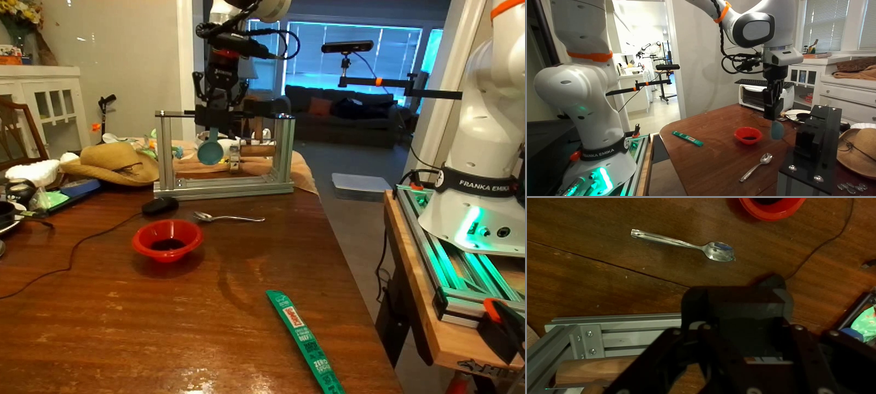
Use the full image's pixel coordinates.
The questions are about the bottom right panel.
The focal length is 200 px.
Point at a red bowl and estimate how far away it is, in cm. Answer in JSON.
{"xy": [772, 214], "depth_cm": 37.6}
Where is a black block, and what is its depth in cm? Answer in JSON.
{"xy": [742, 299], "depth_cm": 14.9}
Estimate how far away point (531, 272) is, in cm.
38.6
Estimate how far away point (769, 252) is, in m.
0.450
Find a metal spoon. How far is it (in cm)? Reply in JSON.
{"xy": [719, 251], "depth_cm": 41.3}
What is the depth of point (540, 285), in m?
0.396
